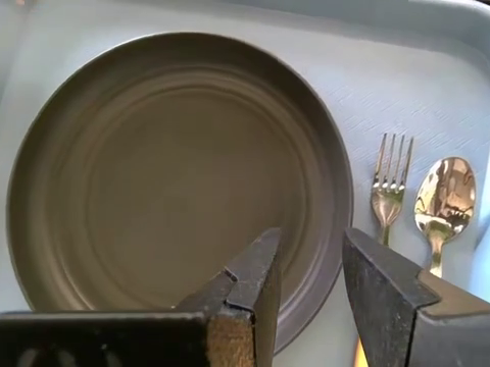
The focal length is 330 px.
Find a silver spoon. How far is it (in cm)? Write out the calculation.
Pixel: (444, 204)
Opposite edges: (415, 199), (466, 225)
Size in the image = sqrt((466 - 415)^2 + (225 - 199)^2) = 57 px
Real size ≈ 3.9 cm
Depth = focal length * real size / size in the image = 330 * 3.9 / 57 = 22.6 cm
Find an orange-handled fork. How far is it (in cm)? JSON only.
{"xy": [390, 184], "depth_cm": 25.6}
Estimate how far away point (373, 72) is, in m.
0.269
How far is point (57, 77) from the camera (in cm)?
29.5
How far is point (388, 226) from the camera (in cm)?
25.1
